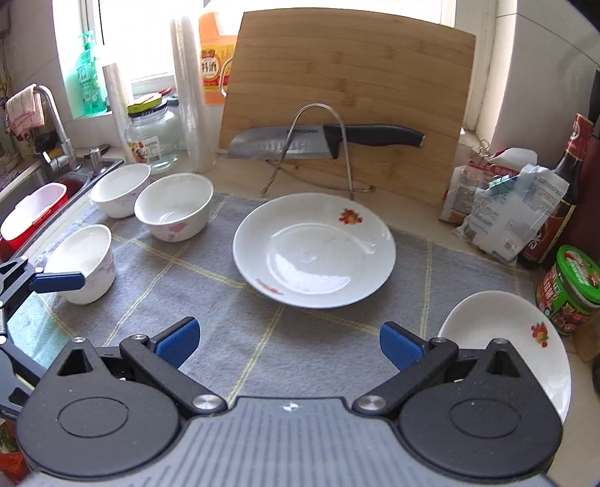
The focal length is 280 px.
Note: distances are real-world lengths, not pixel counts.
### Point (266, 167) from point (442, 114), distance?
31.6 cm.

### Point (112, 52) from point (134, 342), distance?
93.7 cm.

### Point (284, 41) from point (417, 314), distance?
40.6 cm.

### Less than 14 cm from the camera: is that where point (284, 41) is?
No.

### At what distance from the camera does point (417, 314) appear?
26.9 cm.

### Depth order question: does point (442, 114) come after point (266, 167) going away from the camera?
No.

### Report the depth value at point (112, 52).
54.3 cm.

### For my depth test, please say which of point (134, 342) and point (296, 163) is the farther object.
Point (296, 163).

